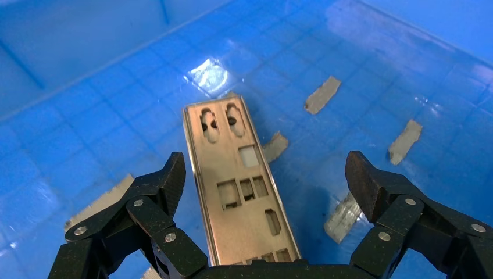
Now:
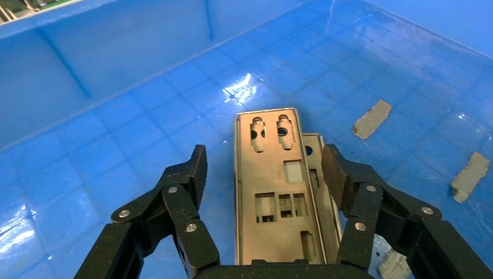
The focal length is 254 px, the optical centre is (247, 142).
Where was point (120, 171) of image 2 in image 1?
[80, 158]
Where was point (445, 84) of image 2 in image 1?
[389, 59]
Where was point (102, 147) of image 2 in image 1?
[60, 136]
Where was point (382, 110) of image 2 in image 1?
[331, 86]
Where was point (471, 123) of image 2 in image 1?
[409, 94]
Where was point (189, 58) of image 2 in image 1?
[145, 44]
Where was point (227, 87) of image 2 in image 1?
[185, 71]
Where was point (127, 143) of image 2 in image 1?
[85, 131]
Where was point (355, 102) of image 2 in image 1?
[307, 80]
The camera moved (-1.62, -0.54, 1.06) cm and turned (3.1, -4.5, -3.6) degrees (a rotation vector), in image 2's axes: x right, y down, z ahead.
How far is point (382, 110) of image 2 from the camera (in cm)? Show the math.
Same point in image 1: (331, 86)
Lens distortion: small
Without the rotation = (331, 86) rotated by (-3.1, 4.5, 3.6) degrees = (356, 105)
Parallax in x = 356 - 382 = -26 px
Pixels from centre = 356 - 247 = 109 px
Depth = (focal length * move right - pixels from centre * move ahead) / parallax = (254 * (-1.62) - 109 * 1.06) / (-26) = (-411.48 - 115.54) / (-26) = -527.02 / (-26) = 20.3 cm
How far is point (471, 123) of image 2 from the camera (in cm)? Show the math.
Same point in image 1: (409, 94)
Lens distortion: small
Without the rotation = (409, 94) rotated by (-3.1, 4.5, 3.6) degrees = (440, 117)
Parallax in x = 440 - 471 = -31 px
Pixels from centre = 440 - 247 = 193 px
Depth = (focal length * move right - pixels from centre * move ahead) / parallax = (254 * (-1.62) - 193 * 1.06) / (-31) = (-411.48 - 204.58) / (-31) = -616.06 / (-31) = 19.9 cm
